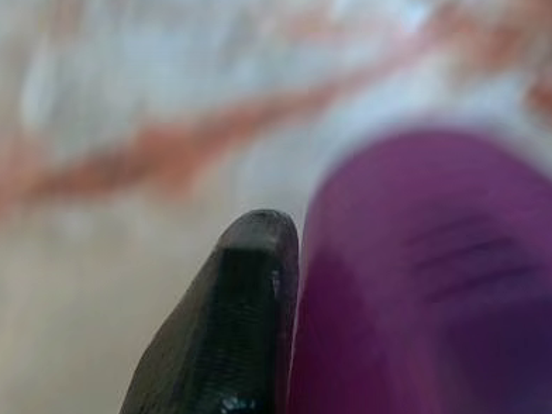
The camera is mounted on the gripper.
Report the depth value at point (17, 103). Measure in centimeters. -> Maybe 18.7 centimeters.
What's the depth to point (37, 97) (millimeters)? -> Approximately 187 millimeters.
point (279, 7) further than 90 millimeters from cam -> yep
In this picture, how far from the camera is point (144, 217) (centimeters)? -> Around 16.8 centimeters.
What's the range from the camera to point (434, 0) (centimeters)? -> Point (434, 0) sits about 18.5 centimeters away.
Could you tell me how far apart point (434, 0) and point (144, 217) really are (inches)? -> Estimated: 4.6 inches.
